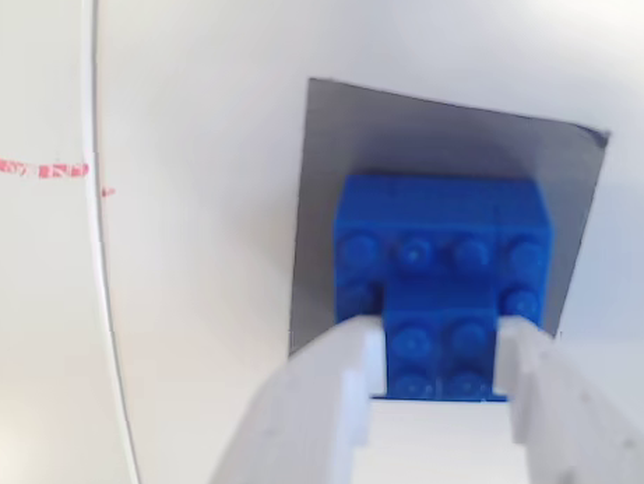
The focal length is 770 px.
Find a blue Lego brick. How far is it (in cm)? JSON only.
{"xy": [444, 255], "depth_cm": 11.5}
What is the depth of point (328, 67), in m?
0.13
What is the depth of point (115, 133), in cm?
13.3
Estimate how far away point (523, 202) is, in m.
0.12
